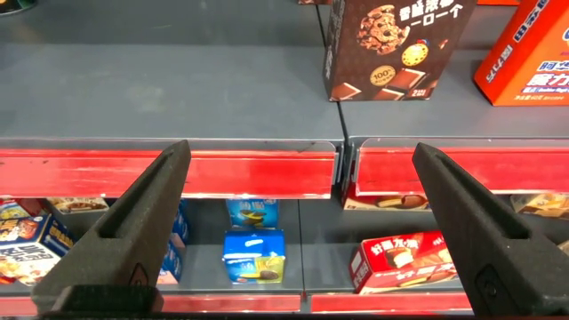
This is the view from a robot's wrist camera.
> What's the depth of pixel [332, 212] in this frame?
Roughly 0.624 m.
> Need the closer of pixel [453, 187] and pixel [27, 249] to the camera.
Closer: pixel [453, 187]
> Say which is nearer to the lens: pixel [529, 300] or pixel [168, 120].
pixel [529, 300]
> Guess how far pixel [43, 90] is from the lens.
Depth: 0.256 m.
